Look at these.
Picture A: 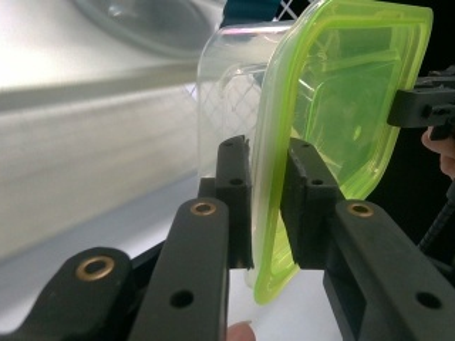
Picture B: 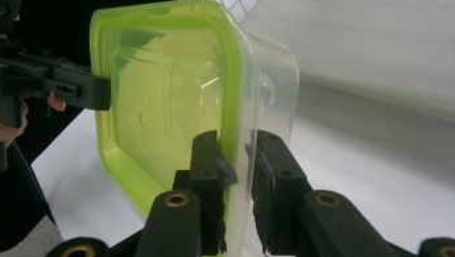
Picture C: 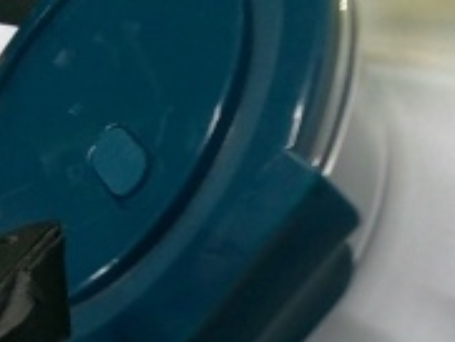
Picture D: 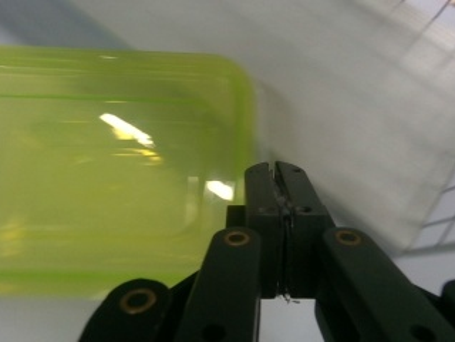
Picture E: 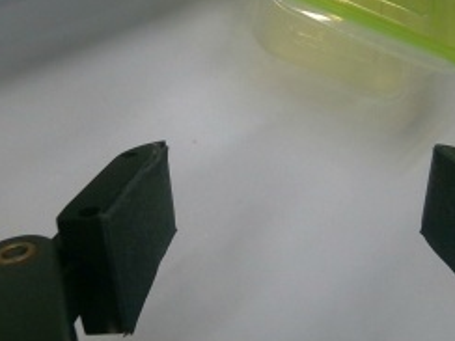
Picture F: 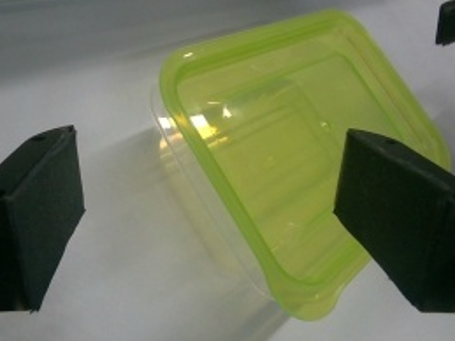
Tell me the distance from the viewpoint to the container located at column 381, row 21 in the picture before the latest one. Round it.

About 6 inches

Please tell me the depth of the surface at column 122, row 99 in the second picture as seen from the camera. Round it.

About 8 inches

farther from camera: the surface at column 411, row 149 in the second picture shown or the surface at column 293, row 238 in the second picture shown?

The surface at column 411, row 149 in the second picture shown

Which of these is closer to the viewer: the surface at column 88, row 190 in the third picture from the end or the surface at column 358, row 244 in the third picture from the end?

The surface at column 358, row 244 in the third picture from the end

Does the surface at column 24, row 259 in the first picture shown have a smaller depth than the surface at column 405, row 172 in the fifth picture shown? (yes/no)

No

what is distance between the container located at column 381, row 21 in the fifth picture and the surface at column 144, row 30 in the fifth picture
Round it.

About 4 inches

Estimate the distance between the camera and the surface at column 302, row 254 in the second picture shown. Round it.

About 3 inches

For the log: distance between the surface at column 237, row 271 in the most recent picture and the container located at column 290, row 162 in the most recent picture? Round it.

About 3 inches

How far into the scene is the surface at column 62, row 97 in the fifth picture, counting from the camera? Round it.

About 7 inches

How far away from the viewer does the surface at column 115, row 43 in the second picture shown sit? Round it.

About 8 inches

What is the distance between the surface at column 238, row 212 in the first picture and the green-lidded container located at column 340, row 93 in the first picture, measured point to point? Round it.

About 5 inches

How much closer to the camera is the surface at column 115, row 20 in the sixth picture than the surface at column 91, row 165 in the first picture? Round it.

6 inches

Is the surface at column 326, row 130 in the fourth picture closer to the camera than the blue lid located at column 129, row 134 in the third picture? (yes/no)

No

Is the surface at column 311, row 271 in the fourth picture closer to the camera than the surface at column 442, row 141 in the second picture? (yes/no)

Yes

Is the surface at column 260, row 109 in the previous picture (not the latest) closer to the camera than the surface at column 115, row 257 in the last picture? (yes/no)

No

